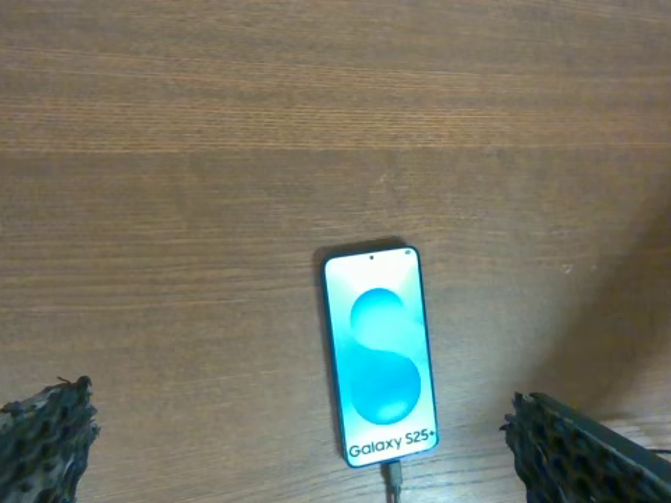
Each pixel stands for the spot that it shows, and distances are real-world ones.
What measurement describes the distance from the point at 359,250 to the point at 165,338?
0.151 m

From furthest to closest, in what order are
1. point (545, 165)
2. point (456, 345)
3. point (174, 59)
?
point (545, 165) > point (456, 345) > point (174, 59)

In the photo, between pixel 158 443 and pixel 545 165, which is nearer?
pixel 158 443

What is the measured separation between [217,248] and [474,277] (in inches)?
7.99

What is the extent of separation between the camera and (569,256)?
39.8cm

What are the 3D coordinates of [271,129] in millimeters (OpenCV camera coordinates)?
(-46, -87, 322)

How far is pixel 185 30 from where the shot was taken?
30.4 cm

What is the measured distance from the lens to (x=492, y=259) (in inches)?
14.77

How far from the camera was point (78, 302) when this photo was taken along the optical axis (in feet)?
0.932

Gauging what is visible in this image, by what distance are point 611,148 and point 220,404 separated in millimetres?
391

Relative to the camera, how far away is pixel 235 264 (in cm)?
31.4

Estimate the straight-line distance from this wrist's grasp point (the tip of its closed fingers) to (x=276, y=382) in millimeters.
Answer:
238

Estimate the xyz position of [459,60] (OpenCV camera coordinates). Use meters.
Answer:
(0.098, -0.152, 0.366)

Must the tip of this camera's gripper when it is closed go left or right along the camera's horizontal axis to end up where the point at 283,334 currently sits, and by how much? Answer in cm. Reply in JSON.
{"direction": "left", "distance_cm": 3.2}

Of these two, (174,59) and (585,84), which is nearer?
(174,59)

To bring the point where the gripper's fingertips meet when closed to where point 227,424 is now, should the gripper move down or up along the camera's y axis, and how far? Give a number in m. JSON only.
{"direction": "down", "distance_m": 0.087}

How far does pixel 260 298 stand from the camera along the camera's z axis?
12.57 inches

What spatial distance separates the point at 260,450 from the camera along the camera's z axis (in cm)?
31.9

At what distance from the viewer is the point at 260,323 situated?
31.9 centimetres

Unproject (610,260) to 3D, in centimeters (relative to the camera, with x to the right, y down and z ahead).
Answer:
(24.0, 0.8, 41.0)

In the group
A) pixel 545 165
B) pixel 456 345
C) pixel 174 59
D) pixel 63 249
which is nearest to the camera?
pixel 63 249

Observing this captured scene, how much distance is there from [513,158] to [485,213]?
0.053m

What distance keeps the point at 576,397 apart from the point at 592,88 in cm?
26.8

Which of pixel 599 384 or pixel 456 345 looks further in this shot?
pixel 599 384

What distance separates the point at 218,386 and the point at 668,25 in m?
0.504

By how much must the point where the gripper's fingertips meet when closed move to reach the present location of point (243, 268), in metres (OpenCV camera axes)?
(-0.058, -0.022, 0.221)

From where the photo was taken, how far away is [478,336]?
0.371 m
